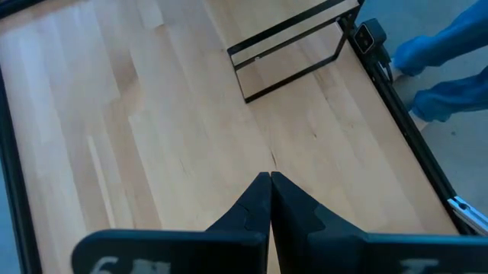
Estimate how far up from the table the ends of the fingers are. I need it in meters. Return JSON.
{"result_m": 0.351}
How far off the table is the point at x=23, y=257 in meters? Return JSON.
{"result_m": 0.015}
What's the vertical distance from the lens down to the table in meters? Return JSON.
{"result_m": 0.462}
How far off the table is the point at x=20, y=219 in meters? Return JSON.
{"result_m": 0.016}
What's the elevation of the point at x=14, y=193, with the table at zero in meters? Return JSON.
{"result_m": 0.016}
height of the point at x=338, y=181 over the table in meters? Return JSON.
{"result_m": 0.000}
